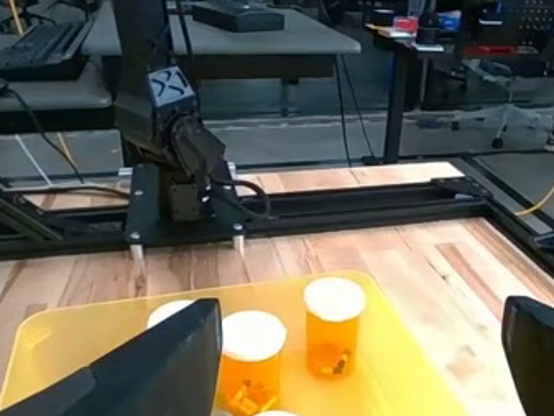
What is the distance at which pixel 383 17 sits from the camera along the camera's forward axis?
258.2cm

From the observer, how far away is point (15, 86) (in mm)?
883

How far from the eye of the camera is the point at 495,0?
76.91 inches

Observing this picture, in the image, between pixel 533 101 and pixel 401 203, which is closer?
pixel 401 203

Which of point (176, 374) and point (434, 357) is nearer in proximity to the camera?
point (176, 374)

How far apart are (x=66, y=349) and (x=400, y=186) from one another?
17.62 inches

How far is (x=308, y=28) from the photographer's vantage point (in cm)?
100.9

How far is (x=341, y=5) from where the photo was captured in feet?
10.90

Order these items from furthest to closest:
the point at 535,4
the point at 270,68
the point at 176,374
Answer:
1. the point at 535,4
2. the point at 270,68
3. the point at 176,374

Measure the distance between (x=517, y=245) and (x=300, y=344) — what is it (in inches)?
11.71

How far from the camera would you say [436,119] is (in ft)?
11.35

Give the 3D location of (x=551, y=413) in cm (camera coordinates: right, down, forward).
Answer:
(4.5, 3.4, 8.3)

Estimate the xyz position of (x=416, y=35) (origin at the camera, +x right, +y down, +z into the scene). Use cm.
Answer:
(58.3, -71.4, 218.7)

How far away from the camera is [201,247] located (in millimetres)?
565

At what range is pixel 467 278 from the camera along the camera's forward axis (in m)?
0.51

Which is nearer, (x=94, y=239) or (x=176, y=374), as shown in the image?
(x=176, y=374)

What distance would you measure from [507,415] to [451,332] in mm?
90

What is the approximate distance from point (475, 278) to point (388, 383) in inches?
7.71

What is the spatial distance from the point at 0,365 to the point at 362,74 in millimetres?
3229

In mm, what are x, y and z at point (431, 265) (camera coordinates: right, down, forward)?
(160, 59, 535)

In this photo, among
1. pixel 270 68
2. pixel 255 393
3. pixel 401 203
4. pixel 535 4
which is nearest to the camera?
pixel 255 393

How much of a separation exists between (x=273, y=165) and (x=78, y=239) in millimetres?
2312

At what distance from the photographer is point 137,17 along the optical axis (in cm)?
47.9
